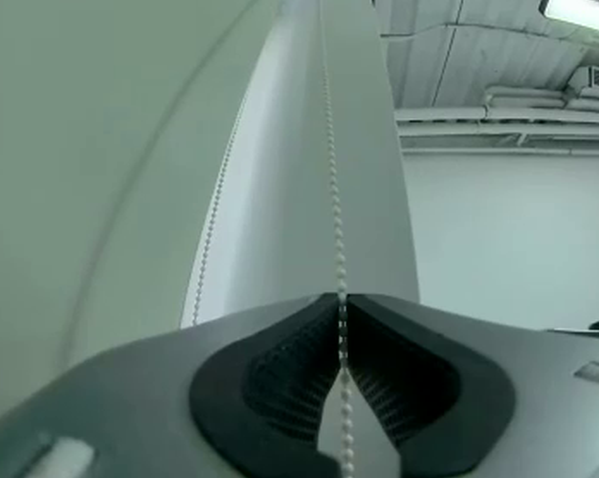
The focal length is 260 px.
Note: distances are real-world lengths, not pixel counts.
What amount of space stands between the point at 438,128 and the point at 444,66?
1.468ft

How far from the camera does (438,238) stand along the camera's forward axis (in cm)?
163.1

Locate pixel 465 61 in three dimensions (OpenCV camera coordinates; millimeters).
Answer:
(1115, -1158, 1256)

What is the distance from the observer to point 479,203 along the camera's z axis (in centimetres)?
163.4

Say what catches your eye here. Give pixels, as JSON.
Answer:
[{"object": "bead chain", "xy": [334, 164]}]

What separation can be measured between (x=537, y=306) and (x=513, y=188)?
907mm

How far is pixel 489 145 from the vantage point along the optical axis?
1.651 metres

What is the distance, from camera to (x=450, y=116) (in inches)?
54.17

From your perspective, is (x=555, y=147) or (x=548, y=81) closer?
(x=548, y=81)

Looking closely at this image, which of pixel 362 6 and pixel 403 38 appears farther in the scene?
pixel 403 38

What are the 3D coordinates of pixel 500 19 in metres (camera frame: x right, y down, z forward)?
(1.200, -1.262, 0.916)

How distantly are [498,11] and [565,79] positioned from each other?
3.152ft

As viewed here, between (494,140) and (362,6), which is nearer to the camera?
(362,6)

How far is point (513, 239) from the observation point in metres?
1.516

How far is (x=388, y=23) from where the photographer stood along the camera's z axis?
99.1cm

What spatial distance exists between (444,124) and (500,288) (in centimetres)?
119.1

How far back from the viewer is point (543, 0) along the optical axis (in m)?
0.587

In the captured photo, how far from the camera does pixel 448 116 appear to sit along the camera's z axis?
1.381 metres
